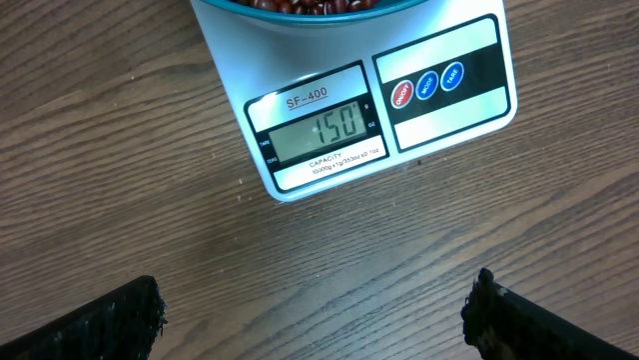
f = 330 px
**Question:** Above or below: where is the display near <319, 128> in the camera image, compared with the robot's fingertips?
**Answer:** above

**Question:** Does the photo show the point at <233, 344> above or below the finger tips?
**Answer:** below

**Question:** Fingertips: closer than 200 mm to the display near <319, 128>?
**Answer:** yes

